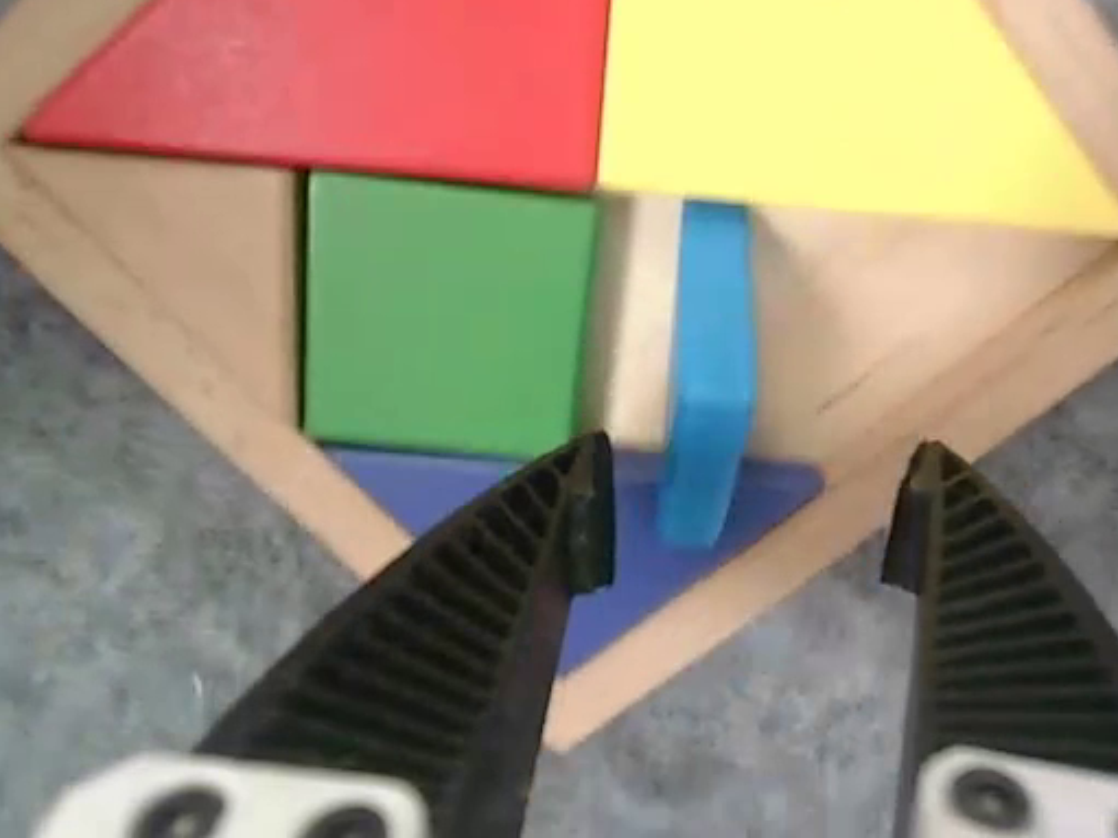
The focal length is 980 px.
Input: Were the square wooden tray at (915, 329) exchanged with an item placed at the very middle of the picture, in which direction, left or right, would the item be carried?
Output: right
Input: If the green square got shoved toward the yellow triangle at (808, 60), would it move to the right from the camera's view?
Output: yes
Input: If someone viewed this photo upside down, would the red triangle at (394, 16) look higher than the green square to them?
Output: no
